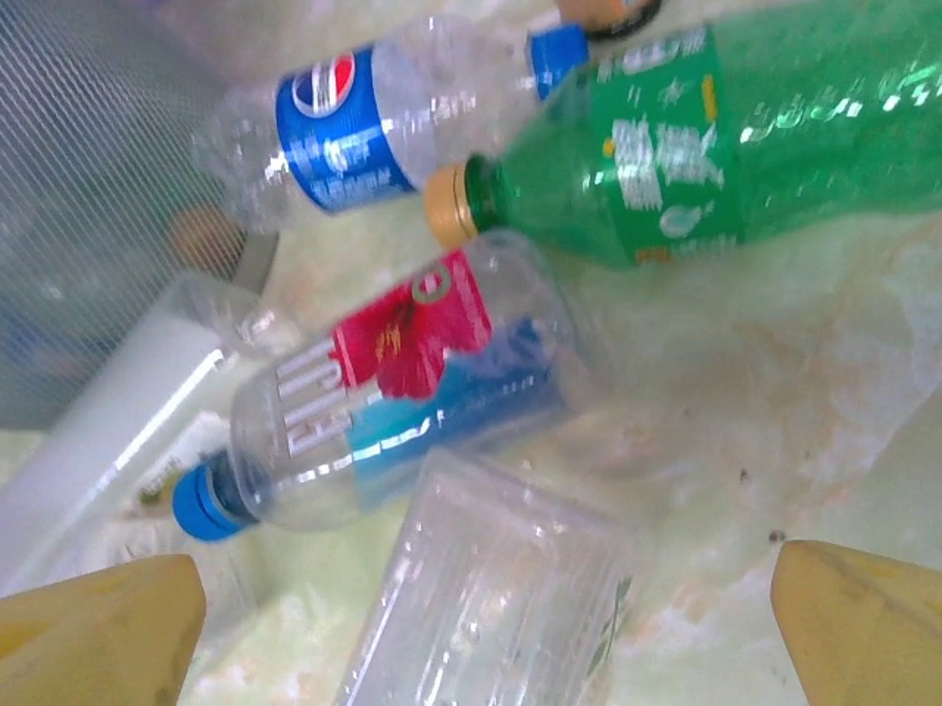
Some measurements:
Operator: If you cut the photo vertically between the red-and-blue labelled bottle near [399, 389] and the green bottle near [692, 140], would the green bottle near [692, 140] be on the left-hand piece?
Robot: no
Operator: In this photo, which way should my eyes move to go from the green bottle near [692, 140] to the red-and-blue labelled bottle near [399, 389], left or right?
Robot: left
